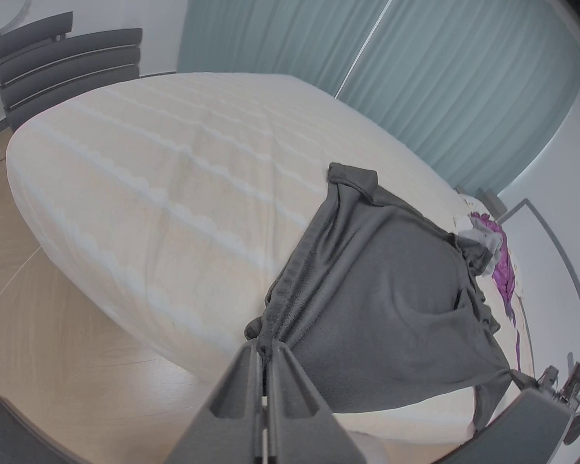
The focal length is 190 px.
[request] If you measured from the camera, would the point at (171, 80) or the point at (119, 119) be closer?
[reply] the point at (119, 119)
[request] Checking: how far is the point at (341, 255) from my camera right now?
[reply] approx. 20.7 centimetres
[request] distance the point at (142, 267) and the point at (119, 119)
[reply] approx. 25.7 centimetres
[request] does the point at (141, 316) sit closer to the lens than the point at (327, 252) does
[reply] yes
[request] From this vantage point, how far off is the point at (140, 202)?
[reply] approx. 14.5 centimetres
